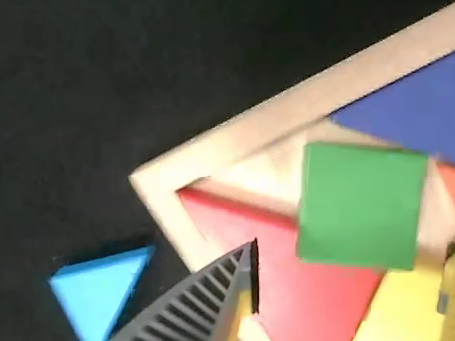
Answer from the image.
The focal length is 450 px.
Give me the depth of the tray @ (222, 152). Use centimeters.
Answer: The depth is 13.3 centimeters.
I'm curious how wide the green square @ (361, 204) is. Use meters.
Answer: Approximately 0.034 meters.
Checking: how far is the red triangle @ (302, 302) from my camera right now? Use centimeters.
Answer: I'd say 14.6 centimeters.
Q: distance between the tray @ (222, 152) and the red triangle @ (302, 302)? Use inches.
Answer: About 2.1 inches apart.
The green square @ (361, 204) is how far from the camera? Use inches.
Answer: Approximately 5.2 inches.
